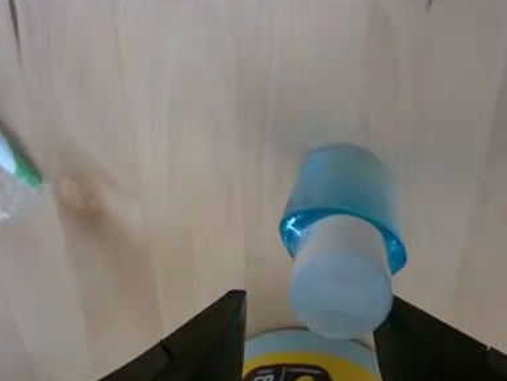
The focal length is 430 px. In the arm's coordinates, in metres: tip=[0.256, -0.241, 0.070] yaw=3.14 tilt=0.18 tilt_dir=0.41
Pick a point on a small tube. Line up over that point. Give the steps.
Small tube: at (338, 272)
Spot straight below the gripper: (308, 309)
Error right in the picture ≈ 0.007 m
Error up in the picture ≈ 0.018 m
Picture right, in the arm's axes = (cos(yaw), sin(yaw)) = (cos(3.14), sin(3.14)) = (-1.000, 0.002)
Picture up, in the arm's axes = (-sin(yaw), cos(yaw)) = (-0.002, -1.000)
Move = error right × picture right + error up × picture up = 0.007 × (-1.000, 0.002) + 0.018 × (-0.002, -1.000) = (-0.007, -0.018) m
New position = tip + move = (0.256, -0.241) + (-0.007, -0.018) = (0.249, -0.259) m
Distance to move = √((-0.007)² + (-0.018)²) = 0.019 m
Already lined up (within 0.02 m)? 0.019 < 0.02, so yes
